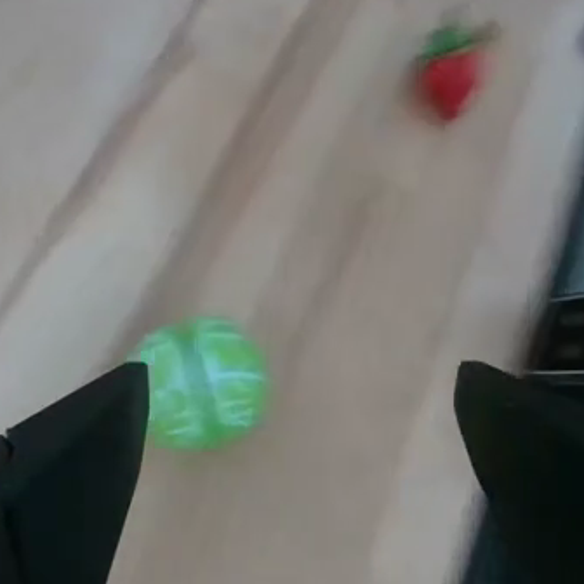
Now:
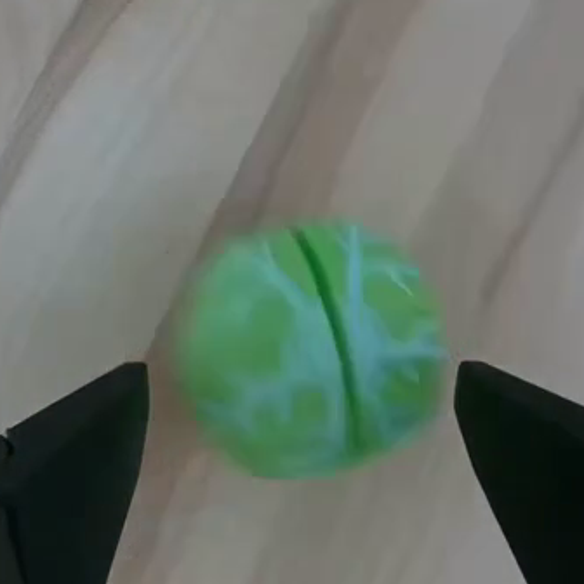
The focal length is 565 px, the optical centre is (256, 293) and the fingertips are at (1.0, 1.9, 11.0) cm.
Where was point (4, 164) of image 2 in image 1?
[12, 286]
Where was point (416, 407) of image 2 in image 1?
[242, 401]
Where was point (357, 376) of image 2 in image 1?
[206, 384]
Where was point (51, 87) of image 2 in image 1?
[44, 243]
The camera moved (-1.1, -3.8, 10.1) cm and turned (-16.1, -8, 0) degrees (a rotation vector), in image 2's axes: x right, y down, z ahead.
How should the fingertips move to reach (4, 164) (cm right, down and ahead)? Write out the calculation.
Same point in image 1: (12, 286)
Lens distortion: small
Corrected for the turn = (12, 286) rotated by (16.1, 8, 0) degrees = (93, 127)
Parallax in x = 93 - 4 = 89 px
Pixels from centre = 93 - 256 = -163 px
Depth = (focal length * move right - pixels from centre * move ahead) / parallax = (565 * (-1.1) - (-163) * 10.1) / 89 = (-621.5 - (-1646.3)) / 89 = 1024.8 / 89 = 11.5 cm
Right of the camera = (x - centre x) * depth / focal length = (4 - 256) * 11.5 / 565 = -5.1 cm
Down from the camera = (y - centre y) * depth / focal length = (164 - 293) * 11.5 / 565 = -2.6 cm
Offset = (right, down, depth) - fingertips = (-5.1, -2.6, 11.5) - (1.0, 1.9, 11.0) = (-6.1, -4.5, 0.5) cm
Is that point where the fingertips would close? no
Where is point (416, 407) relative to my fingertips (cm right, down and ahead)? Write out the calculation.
Same point in image 1: (242, 401)
Lens distortion: small
Corrected for the turn = (242, 401) rotated by (16.1, 8, 0) degrees = (321, 241)
Parallax in y = 241 - 407 = -166 px
Pixels from centre = 241 - 293 = -52 px
Depth = (focal length * move down - pixels from centre * move ahead) / parallax = (565 * (-3.8) - (-52) * 10.1) / (-166) = (-2147 - (-525.2)) / (-166) = -1621.8 / (-166) = 9.8 cm
Right of the camera = (x - centre x) * depth / focal length = (416 - 256) * 9.8 / 565 = 2.8 cm
Down from the camera = (y - centre y) * depth / focal length = (407 - 293) * 9.8 / 565 = 2.0 cm
Offset = (right, down, depth) - fingertips = (2.8, 2.0, 9.8) - (1.0, 1.9, 11.0) = (1.8, 0.1, -1.2) cm
Is that point where the fingertips would close? yes
